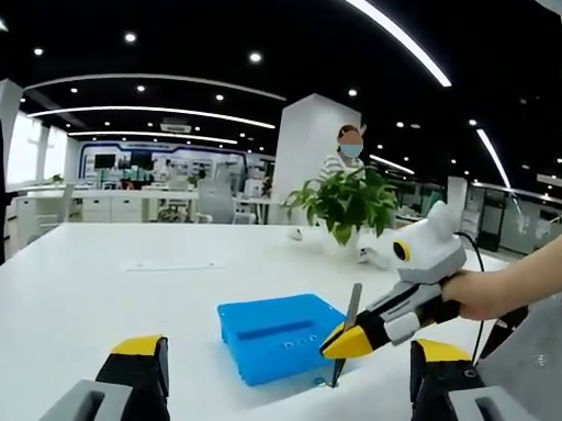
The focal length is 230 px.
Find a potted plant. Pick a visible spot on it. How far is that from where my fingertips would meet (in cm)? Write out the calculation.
Where the fingertips would meet: pixel (299, 338), depth ~ 11.6 cm
Potted plant: pixel (352, 201), depth ~ 72.9 cm
Ahead = object depth - fingertip depth = 72.9 - 11.6 = 61.3 cm
Right of the fingertips ~ 19.1 cm
Down from the fingertips ~ -15.1 cm
Total distance = sqrt(ahead**2 + right**2 + down**2) = sqrt(61.3**2 + 19.1**2 + (-15.1)**2) = 66.0 cm
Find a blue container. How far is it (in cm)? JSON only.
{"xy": [274, 336], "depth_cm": 32.9}
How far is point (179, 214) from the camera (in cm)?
436.1
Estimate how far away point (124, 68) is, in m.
2.10
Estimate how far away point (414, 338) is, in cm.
34.5
